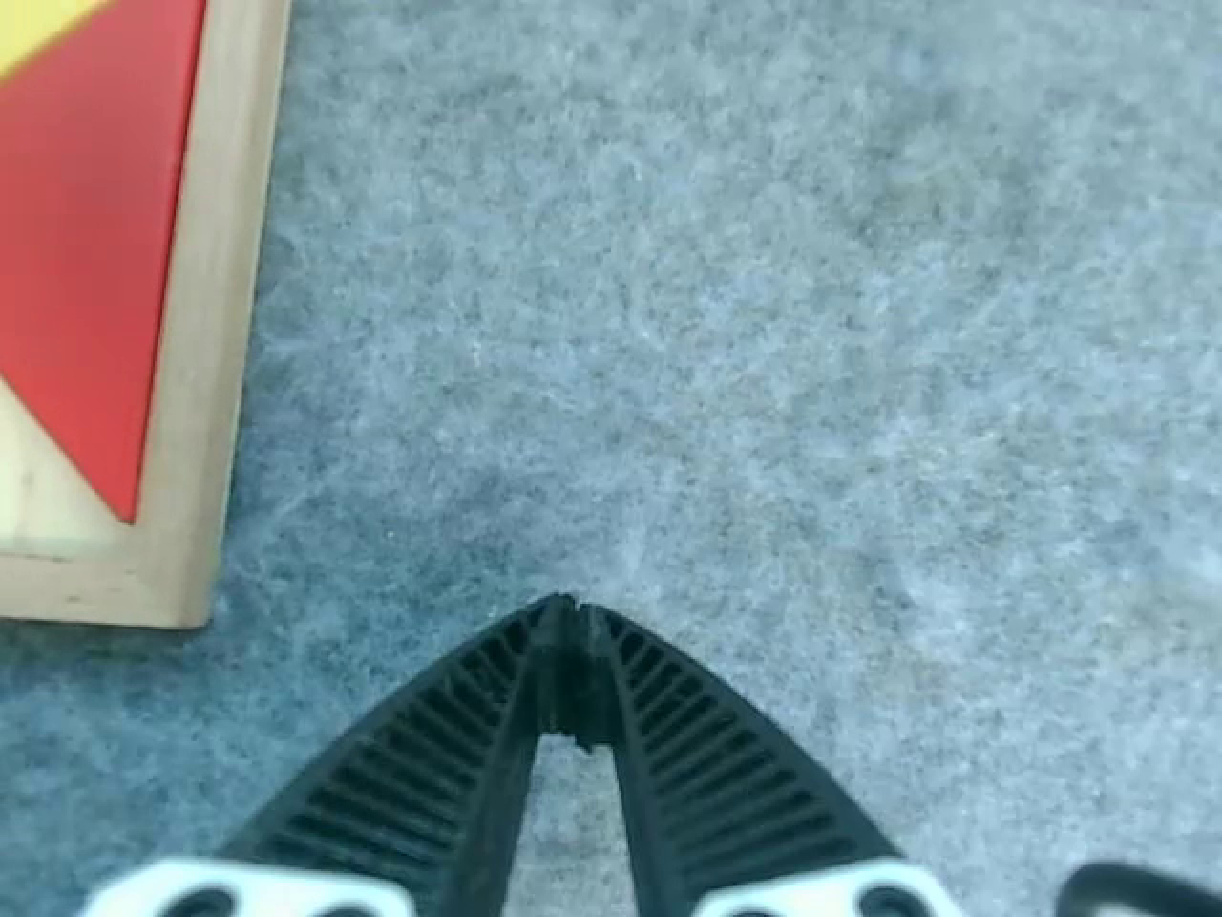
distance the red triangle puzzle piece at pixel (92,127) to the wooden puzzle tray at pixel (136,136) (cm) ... 0.7
